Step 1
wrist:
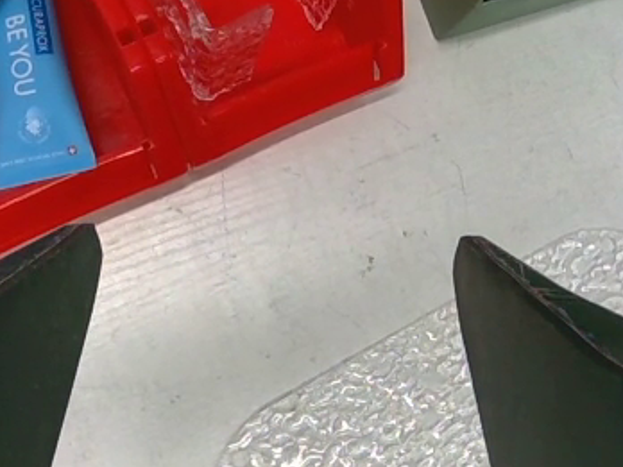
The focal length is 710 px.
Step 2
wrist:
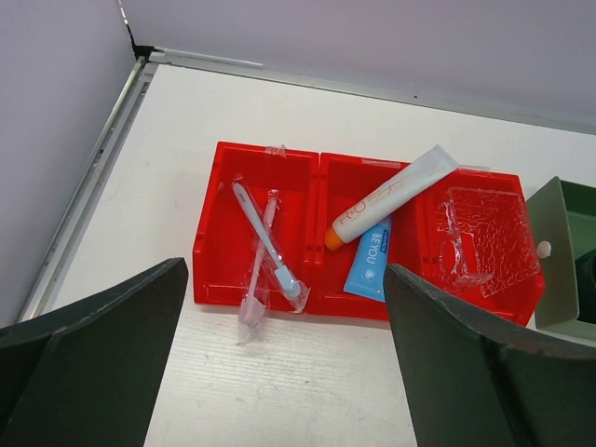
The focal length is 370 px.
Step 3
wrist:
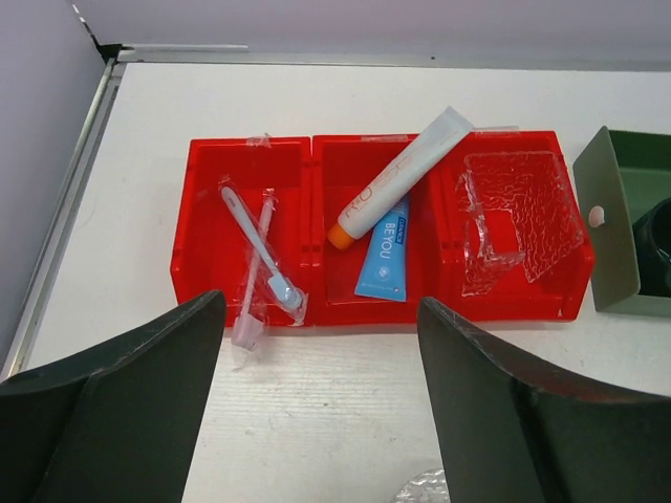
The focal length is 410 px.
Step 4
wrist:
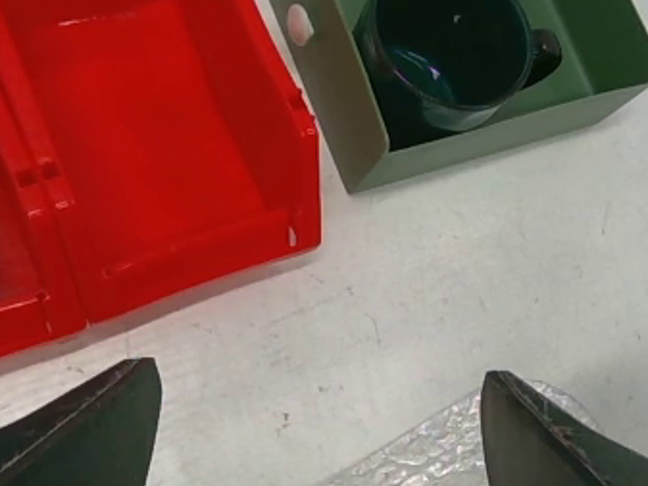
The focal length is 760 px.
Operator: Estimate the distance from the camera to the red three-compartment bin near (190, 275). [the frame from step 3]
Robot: about 0.368m
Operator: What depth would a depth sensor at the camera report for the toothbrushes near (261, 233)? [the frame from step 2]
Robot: about 0.422m
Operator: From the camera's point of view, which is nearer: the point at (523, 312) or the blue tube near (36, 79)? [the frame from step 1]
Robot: the point at (523, 312)
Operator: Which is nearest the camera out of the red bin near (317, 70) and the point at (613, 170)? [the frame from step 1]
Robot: the red bin near (317, 70)
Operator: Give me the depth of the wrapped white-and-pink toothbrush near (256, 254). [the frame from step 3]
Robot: about 0.397m
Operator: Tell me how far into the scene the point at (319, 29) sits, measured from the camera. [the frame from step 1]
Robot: about 0.375m
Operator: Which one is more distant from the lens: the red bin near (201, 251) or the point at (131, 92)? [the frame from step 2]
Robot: the point at (131, 92)
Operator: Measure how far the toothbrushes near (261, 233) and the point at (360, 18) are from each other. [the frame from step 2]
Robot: about 0.349m
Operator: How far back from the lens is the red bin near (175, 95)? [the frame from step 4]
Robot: about 0.418m
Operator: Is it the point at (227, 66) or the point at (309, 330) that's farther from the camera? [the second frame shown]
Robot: the point at (227, 66)
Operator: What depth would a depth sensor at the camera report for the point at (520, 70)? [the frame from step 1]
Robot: about 0.399m
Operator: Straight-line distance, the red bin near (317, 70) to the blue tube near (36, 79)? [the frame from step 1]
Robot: about 0.130m
